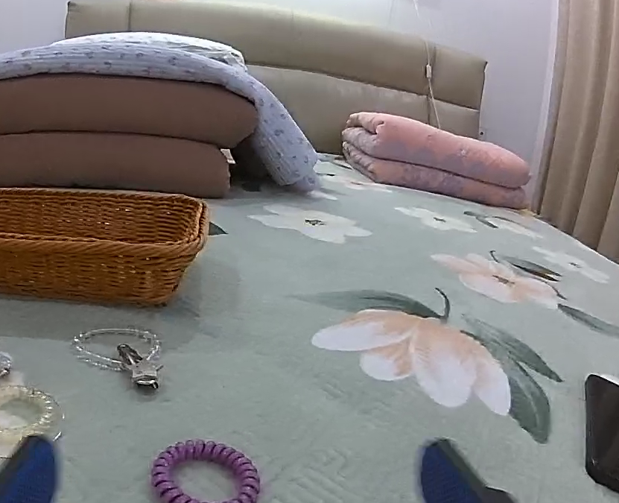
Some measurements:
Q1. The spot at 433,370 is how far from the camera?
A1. 1.1 ft

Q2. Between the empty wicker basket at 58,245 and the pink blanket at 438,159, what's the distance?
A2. 4.2 ft

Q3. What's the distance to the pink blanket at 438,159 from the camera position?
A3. 4.6 ft

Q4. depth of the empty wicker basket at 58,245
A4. 1.0 ft

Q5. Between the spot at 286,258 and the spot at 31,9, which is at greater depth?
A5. The spot at 31,9

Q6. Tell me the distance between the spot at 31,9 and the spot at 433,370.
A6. 7.3 ft

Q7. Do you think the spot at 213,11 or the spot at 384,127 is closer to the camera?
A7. The spot at 384,127

